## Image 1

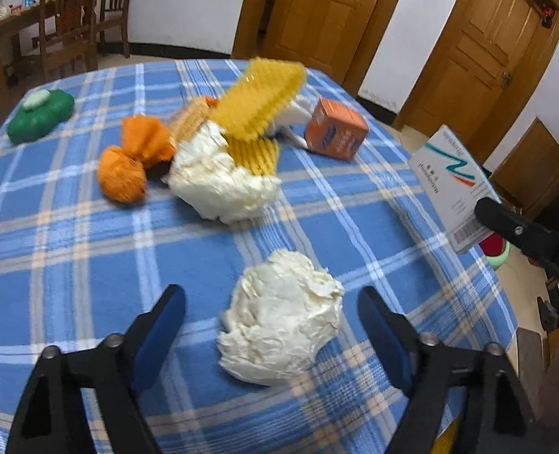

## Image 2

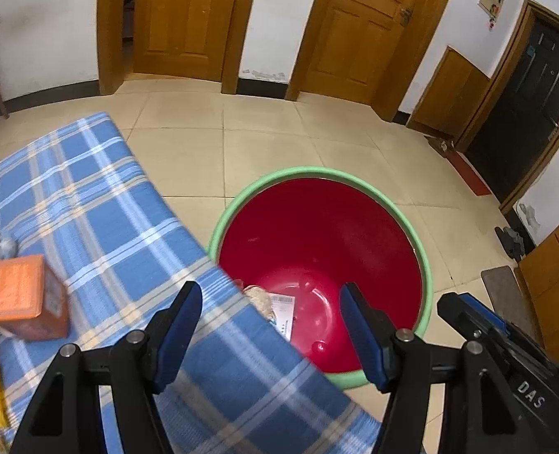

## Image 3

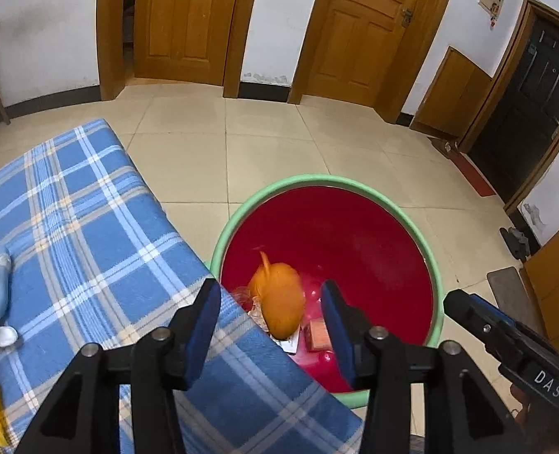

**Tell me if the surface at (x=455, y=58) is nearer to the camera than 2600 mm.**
yes

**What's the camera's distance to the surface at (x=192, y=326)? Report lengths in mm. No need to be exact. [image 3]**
Along the camera's viewing axis, the surface at (x=192, y=326) is 82 mm out.

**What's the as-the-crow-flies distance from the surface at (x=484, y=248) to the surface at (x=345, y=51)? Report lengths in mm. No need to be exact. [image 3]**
distance from the surface at (x=484, y=248) to the surface at (x=345, y=51) is roughly 1703 mm

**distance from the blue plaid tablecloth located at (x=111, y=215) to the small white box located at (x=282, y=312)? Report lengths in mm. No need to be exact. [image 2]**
The distance separating the blue plaid tablecloth located at (x=111, y=215) and the small white box located at (x=282, y=312) is roughly 330 mm.

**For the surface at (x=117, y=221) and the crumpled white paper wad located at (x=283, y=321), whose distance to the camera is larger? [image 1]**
Comparing how far the surface at (x=117, y=221) and the crumpled white paper wad located at (x=283, y=321) are from the camera, the farther is the surface at (x=117, y=221).

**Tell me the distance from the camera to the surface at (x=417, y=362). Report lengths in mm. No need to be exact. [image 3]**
The distance from the camera to the surface at (x=417, y=362) is 66 mm.

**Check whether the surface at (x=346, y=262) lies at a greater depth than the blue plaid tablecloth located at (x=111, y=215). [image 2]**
yes

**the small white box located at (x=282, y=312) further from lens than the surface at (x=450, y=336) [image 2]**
no

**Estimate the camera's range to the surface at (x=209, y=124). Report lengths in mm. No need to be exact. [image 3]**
Looking through the camera, the surface at (x=209, y=124) is about 1284 mm away.

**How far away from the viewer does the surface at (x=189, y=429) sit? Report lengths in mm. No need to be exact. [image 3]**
The scene depth at the surface at (x=189, y=429) is 106 mm.

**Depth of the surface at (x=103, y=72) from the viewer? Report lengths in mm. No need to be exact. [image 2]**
The distance between the lens and the surface at (x=103, y=72) is 1153 mm.

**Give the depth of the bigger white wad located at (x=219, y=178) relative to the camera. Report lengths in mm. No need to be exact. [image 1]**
The distance from the camera to the bigger white wad located at (x=219, y=178) is 141 mm.

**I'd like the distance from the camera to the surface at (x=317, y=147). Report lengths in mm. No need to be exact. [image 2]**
The scene depth at the surface at (x=317, y=147) is 1351 mm.

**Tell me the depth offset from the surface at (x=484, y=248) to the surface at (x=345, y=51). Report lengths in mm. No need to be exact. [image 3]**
Subtracting the depth of the surface at (x=484, y=248) from that of the surface at (x=345, y=51) gives 396 mm.

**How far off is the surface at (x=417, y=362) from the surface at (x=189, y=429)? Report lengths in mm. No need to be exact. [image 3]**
The real-world distance between the surface at (x=189, y=429) and the surface at (x=417, y=362) is approximately 129 mm.

